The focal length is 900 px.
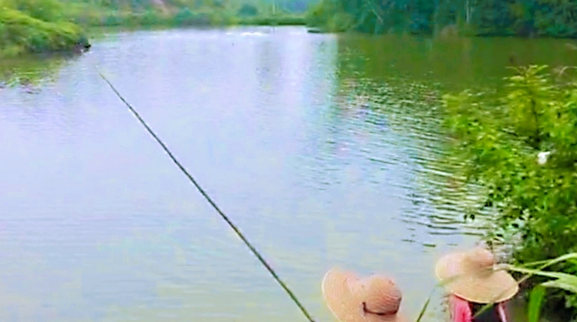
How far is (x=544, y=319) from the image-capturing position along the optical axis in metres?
3.90

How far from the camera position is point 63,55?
76.5 ft

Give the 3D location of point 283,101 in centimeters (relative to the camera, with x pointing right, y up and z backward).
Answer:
(-7, 83, -1256)

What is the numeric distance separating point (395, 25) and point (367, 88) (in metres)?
16.3

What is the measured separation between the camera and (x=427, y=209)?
242 inches

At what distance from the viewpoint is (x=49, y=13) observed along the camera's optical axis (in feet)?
92.8

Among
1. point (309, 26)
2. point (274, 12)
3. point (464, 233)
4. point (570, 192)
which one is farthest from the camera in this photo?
point (274, 12)

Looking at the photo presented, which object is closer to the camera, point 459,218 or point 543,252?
point 543,252

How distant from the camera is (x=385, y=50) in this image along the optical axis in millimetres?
21833

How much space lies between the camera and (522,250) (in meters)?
3.96

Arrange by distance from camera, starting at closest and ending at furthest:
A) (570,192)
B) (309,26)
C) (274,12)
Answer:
(570,192)
(309,26)
(274,12)

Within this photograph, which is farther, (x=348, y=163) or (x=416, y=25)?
(x=416, y=25)

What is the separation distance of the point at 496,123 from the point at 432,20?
79.5 ft

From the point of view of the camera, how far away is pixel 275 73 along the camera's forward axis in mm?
16744

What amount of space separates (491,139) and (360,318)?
7.24 feet

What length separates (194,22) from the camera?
146ft

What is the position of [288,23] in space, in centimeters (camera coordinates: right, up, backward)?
(-2, 640, -4196)

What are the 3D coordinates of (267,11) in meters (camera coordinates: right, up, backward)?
(-1.10, 7.83, -47.11)

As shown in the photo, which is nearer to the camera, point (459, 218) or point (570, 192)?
point (570, 192)

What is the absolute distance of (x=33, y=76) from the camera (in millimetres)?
17081

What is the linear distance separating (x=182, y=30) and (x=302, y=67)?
23067mm

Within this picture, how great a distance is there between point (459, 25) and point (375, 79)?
12293 millimetres

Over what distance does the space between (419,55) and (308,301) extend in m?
15.9
